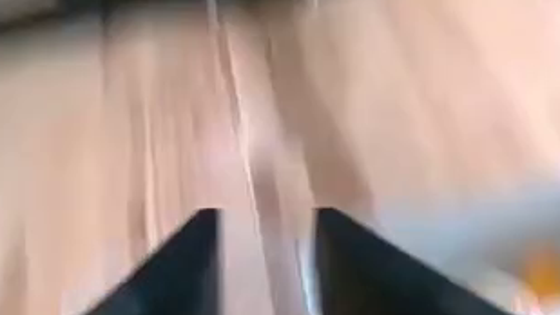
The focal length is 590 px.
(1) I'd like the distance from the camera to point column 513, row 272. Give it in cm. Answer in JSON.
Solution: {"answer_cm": 39.9}
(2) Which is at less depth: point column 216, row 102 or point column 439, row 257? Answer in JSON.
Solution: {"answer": "point column 439, row 257"}
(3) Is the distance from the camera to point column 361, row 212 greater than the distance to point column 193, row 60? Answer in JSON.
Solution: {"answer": false}
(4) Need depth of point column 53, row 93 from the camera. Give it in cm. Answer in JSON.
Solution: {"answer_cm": 57.1}
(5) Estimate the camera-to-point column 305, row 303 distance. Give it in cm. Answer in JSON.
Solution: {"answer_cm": 40.4}
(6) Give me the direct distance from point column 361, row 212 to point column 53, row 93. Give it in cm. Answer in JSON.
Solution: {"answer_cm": 33.2}
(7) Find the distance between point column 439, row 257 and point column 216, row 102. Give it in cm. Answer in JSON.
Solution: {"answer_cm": 24.9}
